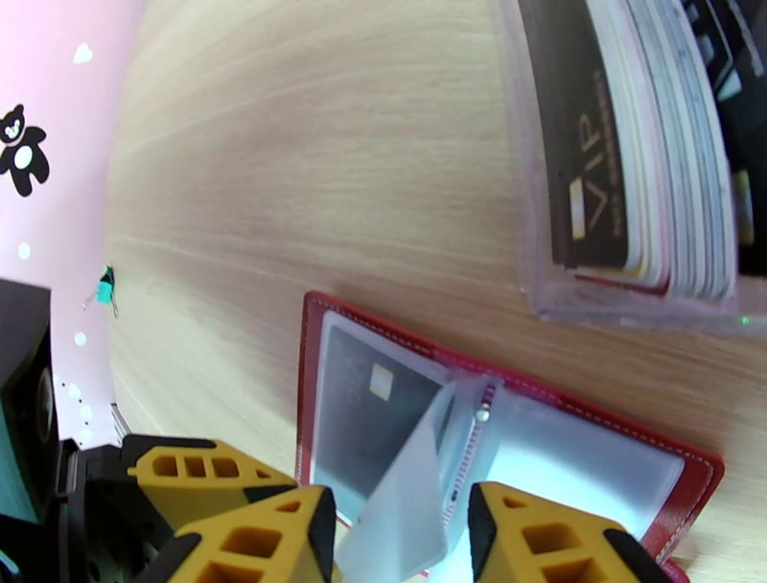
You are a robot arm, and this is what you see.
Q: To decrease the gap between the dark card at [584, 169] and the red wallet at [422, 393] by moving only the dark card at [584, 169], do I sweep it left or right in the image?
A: left
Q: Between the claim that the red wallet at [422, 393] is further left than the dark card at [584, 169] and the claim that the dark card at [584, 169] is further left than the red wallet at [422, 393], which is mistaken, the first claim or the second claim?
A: the second claim
